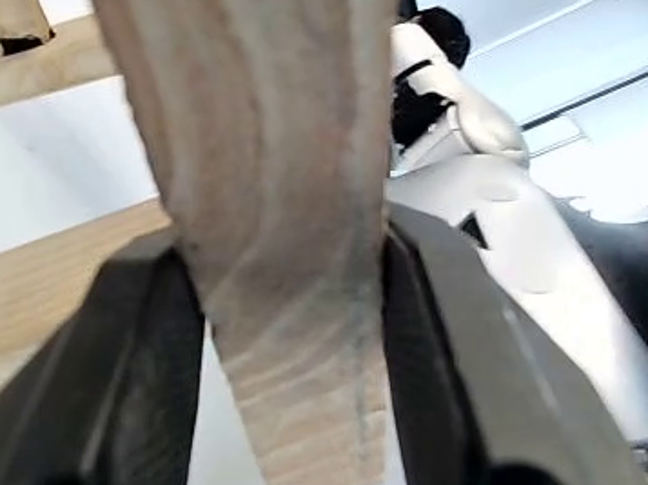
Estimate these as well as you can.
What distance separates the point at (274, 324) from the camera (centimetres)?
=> The depth is 8.6 cm.
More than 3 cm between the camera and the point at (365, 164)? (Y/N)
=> Y
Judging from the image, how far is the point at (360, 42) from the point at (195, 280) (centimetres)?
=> I get 4.0 cm.
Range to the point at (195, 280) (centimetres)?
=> The point at (195, 280) sits about 7.8 cm away.
